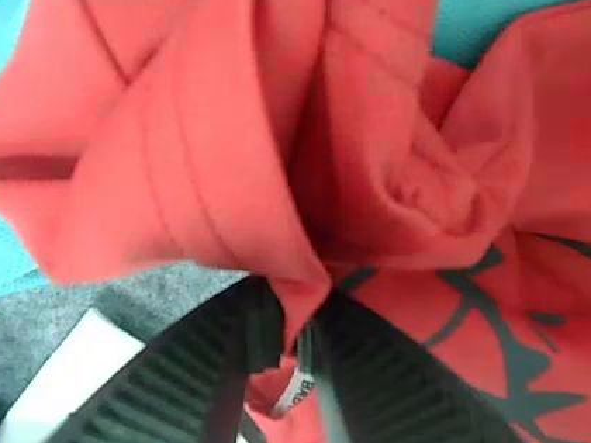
When you look at this picture and think about how far things are from the camera, which would you say is nearer, the surface at x=337, y=343 or the surface at x=436, y=418?
the surface at x=436, y=418
When you look at this picture and think about how far things are from the camera, which would you say is nearer, the surface at x=545, y=82 or the surface at x=344, y=47?
the surface at x=344, y=47
When you look at this picture and think about how far things are from the camera, which would you say is nearer, the surface at x=514, y=85 or the surface at x=31, y=400?
the surface at x=514, y=85
What's the camera's distance to the surface at x=431, y=428?
8.9 cm
I'm wondering how far the surface at x=344, y=47 is from the surface at x=431, y=428.
6.4 cm
distance from the surface at x=545, y=82 to the surface at x=514, y=85?
1.2 cm
